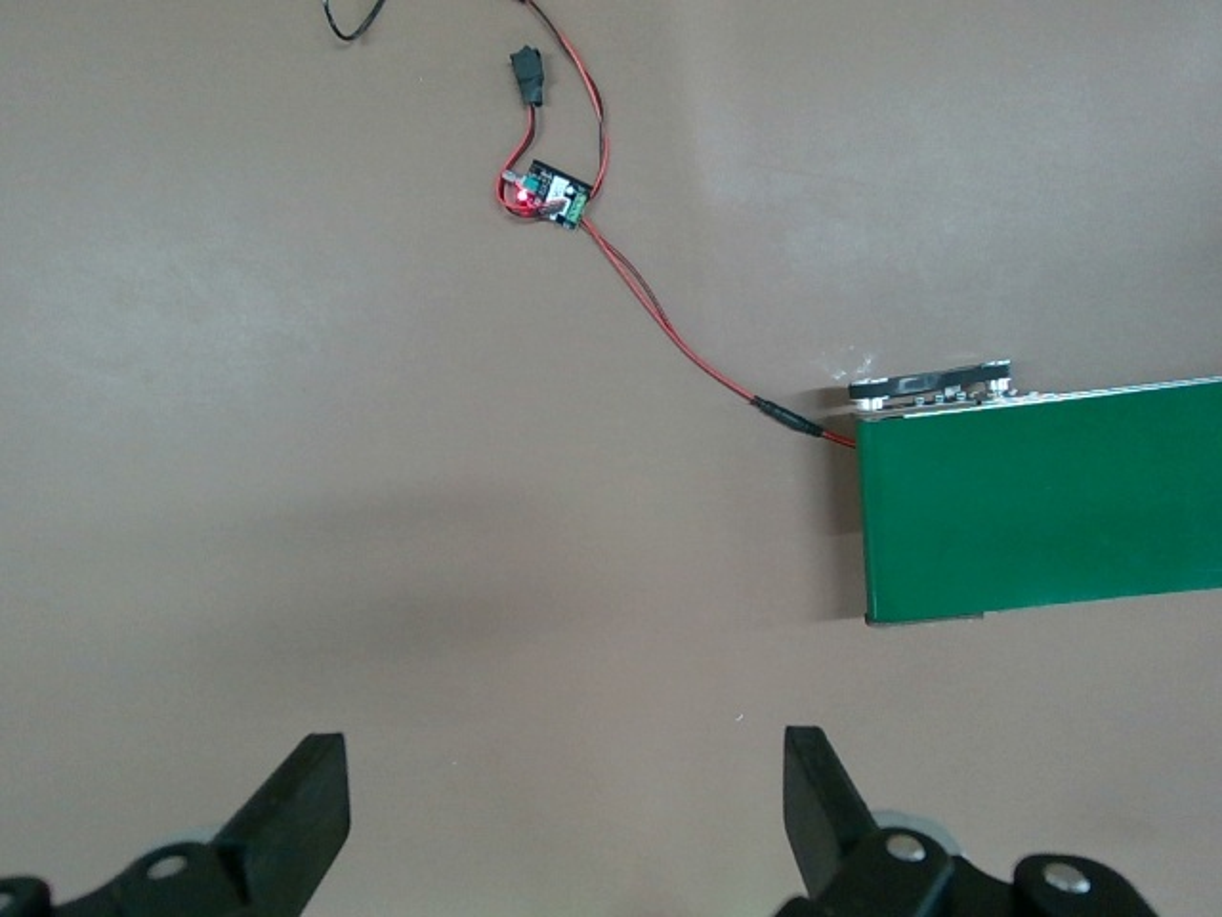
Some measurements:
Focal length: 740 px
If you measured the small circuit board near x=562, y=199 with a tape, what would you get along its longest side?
5.1 centimetres

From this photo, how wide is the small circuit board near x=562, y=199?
3.6 centimetres

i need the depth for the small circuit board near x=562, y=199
54.8 centimetres

